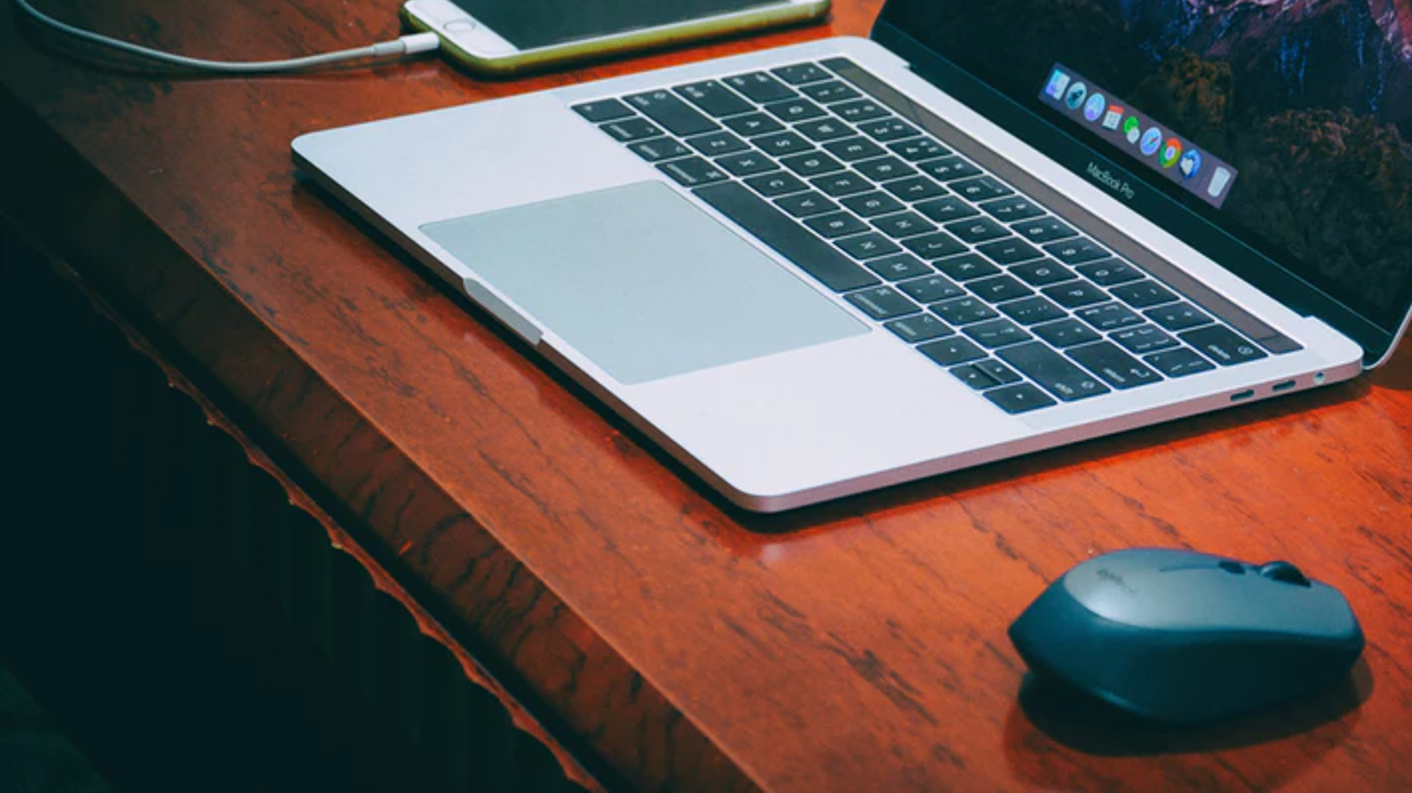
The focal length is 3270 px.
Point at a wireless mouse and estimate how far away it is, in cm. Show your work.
Pixel: (1187, 634)
Edges: (1011, 626), (1361, 638)
Apparent span = sqrt((1361 - 1011)^2 + (638 - 626)^2) = 350 px
True span ≈ 8.3 cm
Depth = focal length * true span / apparent span = 3270 * 8.3 / 350 = 77.5 cm
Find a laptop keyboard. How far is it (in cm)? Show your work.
Pixel: (921, 234)
Edges: (586, 100), (1239, 364)
Apparent span = sqrt((1239 - 586)^2 + (364 - 100)^2) = 704 px
True span ≈ 20.2 cm
Depth = focal length * true span / apparent span = 3270 * 20.2 / 704 = 93.8 cm
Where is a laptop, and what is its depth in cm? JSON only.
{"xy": [1089, 66], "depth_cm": 100.0}
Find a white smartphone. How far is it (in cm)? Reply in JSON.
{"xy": [616, 8], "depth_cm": 105.5}
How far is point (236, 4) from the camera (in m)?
1.040
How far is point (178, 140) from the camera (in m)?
0.959
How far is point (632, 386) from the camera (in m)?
0.853
